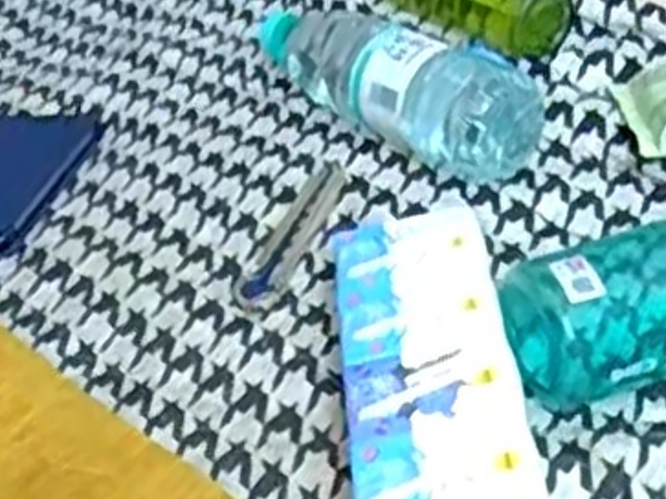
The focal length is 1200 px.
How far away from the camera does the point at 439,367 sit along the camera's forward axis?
0.52m

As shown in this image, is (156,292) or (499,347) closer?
(499,347)

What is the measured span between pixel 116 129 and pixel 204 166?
9.5 cm

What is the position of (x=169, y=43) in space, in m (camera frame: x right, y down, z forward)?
(-0.123, -0.155, 0.909)

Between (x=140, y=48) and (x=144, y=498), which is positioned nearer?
(x=144, y=498)

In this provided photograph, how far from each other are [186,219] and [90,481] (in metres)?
0.21

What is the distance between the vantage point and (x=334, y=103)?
0.77 meters

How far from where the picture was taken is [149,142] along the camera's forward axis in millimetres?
780

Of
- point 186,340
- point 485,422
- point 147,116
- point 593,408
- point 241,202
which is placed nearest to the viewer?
point 485,422

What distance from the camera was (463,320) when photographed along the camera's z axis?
539mm

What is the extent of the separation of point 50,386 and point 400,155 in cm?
26.1

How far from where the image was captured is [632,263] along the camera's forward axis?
2.019 ft

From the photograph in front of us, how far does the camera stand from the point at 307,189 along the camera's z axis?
0.70 metres

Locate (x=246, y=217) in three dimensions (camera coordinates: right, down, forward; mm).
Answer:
(-49, -18, 687)

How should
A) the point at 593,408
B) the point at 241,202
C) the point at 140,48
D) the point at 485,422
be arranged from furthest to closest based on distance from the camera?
the point at 140,48 > the point at 241,202 > the point at 593,408 > the point at 485,422

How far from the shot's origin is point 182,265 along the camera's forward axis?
661 millimetres

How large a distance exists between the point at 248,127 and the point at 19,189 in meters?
0.15

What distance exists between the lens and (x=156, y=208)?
2.321 feet

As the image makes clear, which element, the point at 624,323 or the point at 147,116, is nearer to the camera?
the point at 624,323

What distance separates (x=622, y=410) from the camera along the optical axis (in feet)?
1.81

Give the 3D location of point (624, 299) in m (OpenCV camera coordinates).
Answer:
(0.144, 0.025, 0.600)

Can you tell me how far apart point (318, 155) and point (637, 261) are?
0.688 ft

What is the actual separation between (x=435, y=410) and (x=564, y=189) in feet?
0.71
